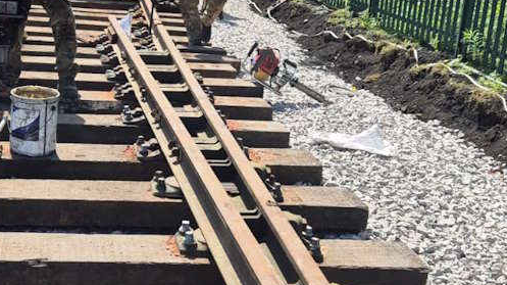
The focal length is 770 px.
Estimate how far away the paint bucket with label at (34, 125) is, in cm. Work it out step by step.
Edges: (34, 85), (34, 157)
Physical size ≈ 39.2 cm
Apparent size = 157 - 85 = 72 px
Depth = focal length · physical size / apparent size = 770 · 39.2 / 72 = 419.2 cm
